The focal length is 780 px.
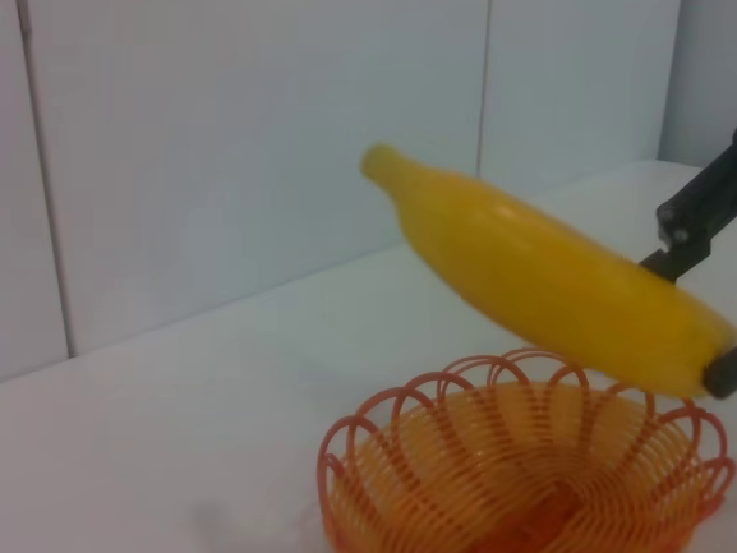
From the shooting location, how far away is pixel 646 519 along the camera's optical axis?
31.5cm

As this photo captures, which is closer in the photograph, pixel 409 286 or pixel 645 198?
pixel 409 286

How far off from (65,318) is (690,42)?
0.746 metres

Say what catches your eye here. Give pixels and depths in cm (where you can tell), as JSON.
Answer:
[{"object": "basket", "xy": [521, 487], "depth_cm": 33.9}, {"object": "banana", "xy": [544, 282]}]

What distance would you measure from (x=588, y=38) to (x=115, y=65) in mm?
492

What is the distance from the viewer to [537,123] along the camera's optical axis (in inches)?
28.68

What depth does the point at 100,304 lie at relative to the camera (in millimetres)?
452

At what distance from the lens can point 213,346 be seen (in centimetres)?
46.8

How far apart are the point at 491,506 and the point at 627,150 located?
0.648 meters

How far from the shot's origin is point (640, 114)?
874 mm

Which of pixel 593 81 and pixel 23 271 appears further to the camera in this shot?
pixel 593 81

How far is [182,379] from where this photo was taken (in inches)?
17.02

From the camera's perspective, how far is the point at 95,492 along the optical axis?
343mm

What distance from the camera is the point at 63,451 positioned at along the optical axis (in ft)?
1.215

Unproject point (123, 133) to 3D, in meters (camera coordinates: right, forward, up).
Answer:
(-0.134, 0.429, 0.079)

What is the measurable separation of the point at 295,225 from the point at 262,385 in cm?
15.0

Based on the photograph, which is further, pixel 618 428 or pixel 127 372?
pixel 127 372

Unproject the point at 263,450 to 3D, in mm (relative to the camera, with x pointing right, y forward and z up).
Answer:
(-50, 372, -83)
